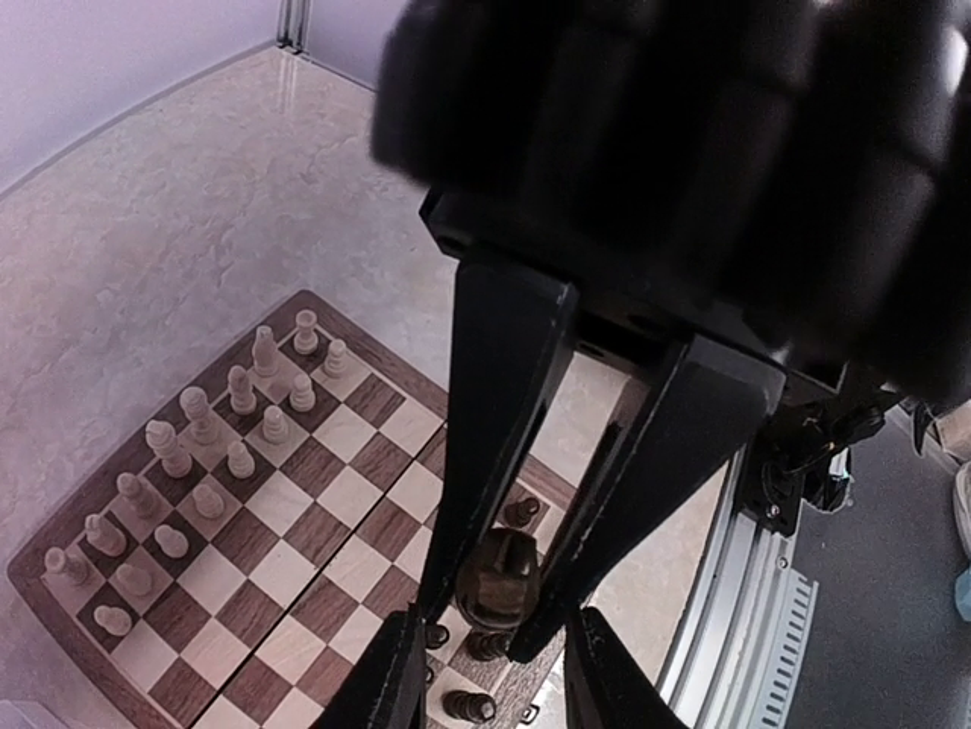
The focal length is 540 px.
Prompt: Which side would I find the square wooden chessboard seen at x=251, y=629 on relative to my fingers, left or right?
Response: Left

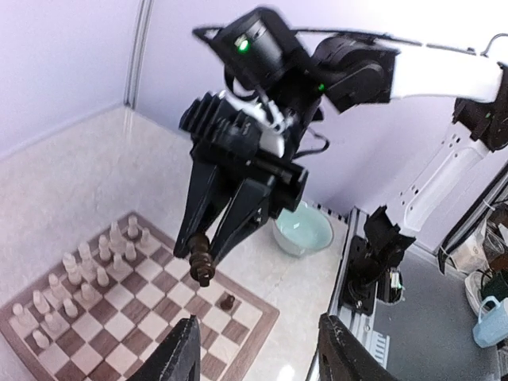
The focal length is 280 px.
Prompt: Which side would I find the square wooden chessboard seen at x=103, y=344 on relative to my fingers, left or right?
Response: Left

